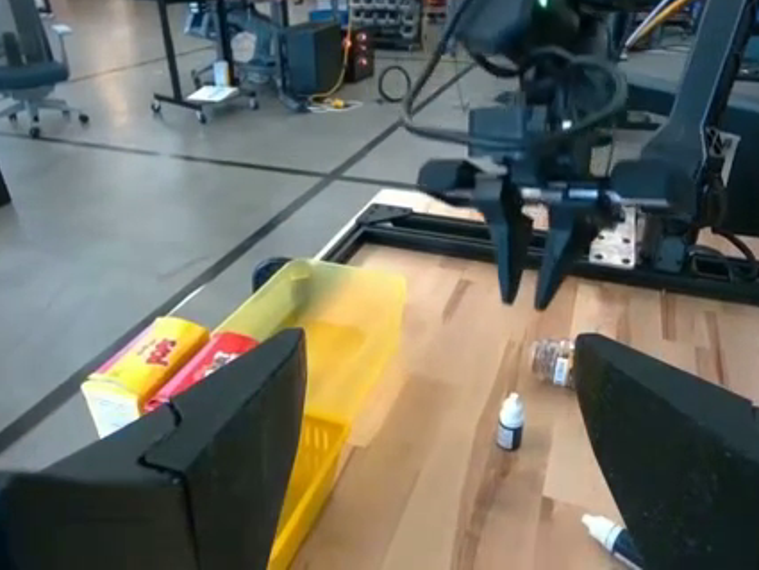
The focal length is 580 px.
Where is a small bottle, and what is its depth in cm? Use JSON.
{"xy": [509, 436], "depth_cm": 44.1}
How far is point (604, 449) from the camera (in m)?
0.09
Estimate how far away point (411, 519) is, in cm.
39.5
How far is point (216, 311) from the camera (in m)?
2.12
